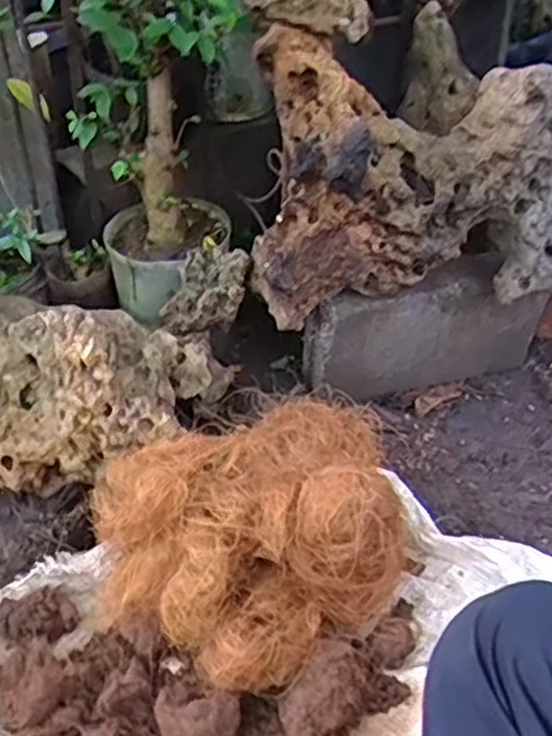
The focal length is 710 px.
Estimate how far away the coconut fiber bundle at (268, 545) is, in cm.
65.0
